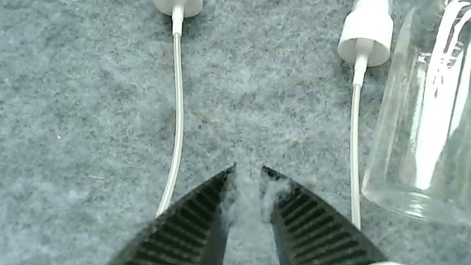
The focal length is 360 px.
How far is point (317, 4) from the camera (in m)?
0.190
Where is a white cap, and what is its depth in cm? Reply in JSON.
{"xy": [370, 22], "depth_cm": 16.6}
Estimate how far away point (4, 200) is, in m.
0.158
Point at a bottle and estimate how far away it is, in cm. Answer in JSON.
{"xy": [427, 172], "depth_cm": 13.9}
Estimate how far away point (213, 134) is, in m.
0.167
